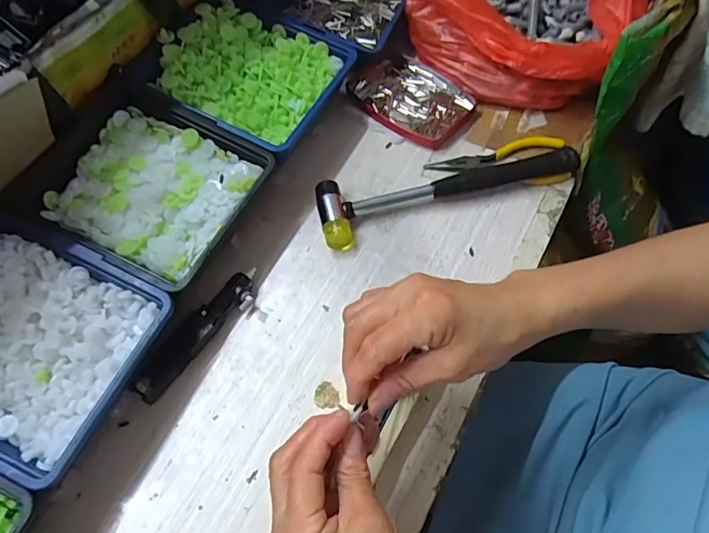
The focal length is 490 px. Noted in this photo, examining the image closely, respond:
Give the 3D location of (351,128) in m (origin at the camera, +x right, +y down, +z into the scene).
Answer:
(-0.003, -0.140, 0.501)

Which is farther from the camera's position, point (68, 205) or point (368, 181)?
point (368, 181)

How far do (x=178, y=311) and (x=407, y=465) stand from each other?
0.21 metres

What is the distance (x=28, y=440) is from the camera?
32.5 cm

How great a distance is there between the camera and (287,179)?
0.47 m

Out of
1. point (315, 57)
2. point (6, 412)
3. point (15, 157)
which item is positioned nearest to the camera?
point (6, 412)

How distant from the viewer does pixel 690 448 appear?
0.34 meters

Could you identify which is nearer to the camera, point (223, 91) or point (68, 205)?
point (68, 205)

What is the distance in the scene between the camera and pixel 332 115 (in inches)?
19.82

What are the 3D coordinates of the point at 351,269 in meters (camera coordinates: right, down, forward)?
(-0.002, 0.002, 0.422)

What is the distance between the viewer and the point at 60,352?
35.3 cm

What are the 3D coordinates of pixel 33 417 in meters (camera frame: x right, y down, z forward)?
(-0.217, 0.102, 0.333)

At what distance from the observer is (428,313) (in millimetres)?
255

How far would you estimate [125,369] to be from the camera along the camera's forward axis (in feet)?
1.12

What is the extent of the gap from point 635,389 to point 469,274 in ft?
0.62

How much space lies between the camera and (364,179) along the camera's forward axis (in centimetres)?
46.8

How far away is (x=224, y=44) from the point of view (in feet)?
1.53

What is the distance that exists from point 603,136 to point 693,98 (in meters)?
0.09

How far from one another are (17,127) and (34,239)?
0.09 meters

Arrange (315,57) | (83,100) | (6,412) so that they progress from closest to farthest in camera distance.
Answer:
(6,412)
(83,100)
(315,57)

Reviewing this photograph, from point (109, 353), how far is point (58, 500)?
107 mm

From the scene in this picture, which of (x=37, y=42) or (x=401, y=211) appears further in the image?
(x=401, y=211)

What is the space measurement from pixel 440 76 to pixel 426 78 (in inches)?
0.62
